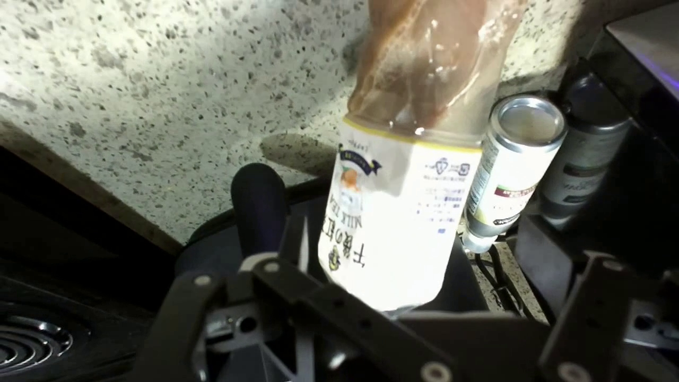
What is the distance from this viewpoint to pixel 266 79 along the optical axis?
0.749 feet

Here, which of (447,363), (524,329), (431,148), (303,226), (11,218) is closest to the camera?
(447,363)

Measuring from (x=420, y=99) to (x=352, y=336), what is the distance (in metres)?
0.117

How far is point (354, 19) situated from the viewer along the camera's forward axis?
8.27 inches

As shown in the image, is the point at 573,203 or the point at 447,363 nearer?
the point at 447,363

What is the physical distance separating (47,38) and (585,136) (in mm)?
333

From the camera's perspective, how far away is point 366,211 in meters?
0.179

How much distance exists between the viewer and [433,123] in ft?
0.557

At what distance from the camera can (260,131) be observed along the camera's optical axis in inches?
10.34

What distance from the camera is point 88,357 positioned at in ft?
1.257

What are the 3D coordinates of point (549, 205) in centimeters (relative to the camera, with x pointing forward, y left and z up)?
(39.0, -20.8, -1.4)

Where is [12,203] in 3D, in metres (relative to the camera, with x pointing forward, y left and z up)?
(0.234, 0.197, -0.007)

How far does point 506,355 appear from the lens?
0.085m

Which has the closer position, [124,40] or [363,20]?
[124,40]

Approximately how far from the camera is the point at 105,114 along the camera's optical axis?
0.223 m

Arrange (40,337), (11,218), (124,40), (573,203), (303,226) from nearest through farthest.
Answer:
(303,226), (124,40), (11,218), (40,337), (573,203)

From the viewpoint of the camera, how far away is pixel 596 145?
28.7 cm

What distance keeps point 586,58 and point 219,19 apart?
22.3 centimetres

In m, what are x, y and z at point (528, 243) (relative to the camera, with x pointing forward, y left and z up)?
(0.153, -0.073, -0.021)

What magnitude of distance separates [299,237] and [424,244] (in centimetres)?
7.4

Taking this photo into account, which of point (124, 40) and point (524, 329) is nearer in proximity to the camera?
point (524, 329)

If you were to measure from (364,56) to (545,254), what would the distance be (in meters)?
0.116

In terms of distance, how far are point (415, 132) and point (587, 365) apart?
11.6cm
